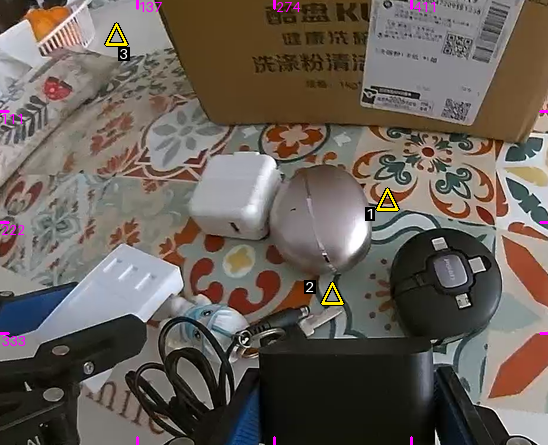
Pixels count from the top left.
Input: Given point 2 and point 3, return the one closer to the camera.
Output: Point 2
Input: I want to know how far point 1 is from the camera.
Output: 203 mm
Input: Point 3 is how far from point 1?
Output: 538 mm
